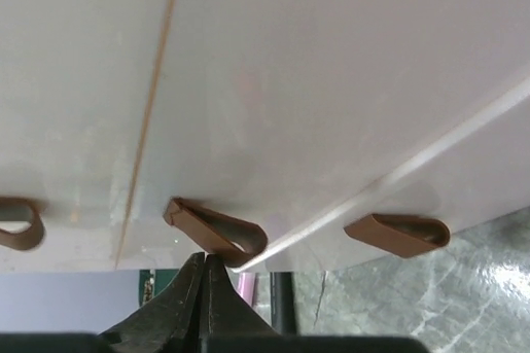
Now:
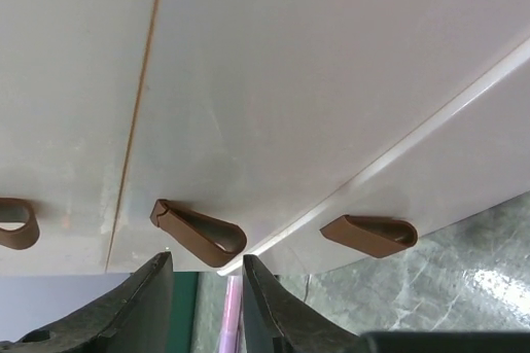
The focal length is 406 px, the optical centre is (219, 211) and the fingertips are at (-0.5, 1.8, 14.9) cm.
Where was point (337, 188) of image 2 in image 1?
[365, 186]
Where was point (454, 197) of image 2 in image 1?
[493, 195]
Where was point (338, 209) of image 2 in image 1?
[365, 207]
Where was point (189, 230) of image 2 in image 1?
[205, 228]
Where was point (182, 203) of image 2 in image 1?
[196, 200]
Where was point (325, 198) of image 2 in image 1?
[352, 196]
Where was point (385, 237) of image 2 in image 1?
[414, 236]
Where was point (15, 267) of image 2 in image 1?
[20, 263]
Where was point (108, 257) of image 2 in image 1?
[119, 253]
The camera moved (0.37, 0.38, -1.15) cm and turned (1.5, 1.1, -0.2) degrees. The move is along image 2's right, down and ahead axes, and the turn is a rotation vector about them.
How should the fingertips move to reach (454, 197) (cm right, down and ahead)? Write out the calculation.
In image 1: (493, 195)
Lens distortion: small
Corrected for the turn = (493, 195) rotated by (-1.5, -1.1, 0.2) degrees = (482, 207)
Disparity in x = 482 − 454 = 28 px
Pixels from centre = 482 − 219 = 263 px
Depth = (focal length × move right − pixels from centre × move ahead) ÷ disparity = (406 × 0.37 − 263 × (-1.15)) ÷ 28 = (150.22 − (-302.45)) ÷ 28 = 452.67 ÷ 28 = 16.2 cm
Right of the camera = (x − centre x) × depth ÷ focal length = (454 − 219) × 16.2 ÷ 406 = 9.4 cm
Down from the camera = (y − centre y) × depth ÷ focal length = (197 − 211) × 16.2 ÷ 406 = -0.6 cm
Offset = (right, down, depth) − fingertips = (9.4, -0.6, 16.2) − (-0.5, 1.8, 14.9) = (9.9, -2.4, 1.3) cm
If I closed now, would that point be between the fingertips? no
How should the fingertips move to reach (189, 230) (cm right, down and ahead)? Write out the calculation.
In image 1: (205, 228)
Lens distortion: small
Corrected for the turn = (205, 228) rotated by (-1.5, -1.1, 0.2) degrees = (197, 239)
Disparity in y = 239 − 230 = 9 px, too small to triangulate
Depth ≈ 14.3 cm
Right of the camera = (x − centre x) × depth ÷ focal length = (189 − 219) × 14.3 ÷ 406 = -1.1 cm
Down from the camera = (y − centre y) × depth ÷ focal length = (230 − 211) × 14.3 ÷ 406 = 0.7 cm
Offset = (right, down, depth) − fingertips = (-1.1, 0.7, 14.3) − (-0.5, 1.8, 14.9) = (-0.6, -1.1, -0.6) cm
If I closed now, would that point be between the fingertips? maybe
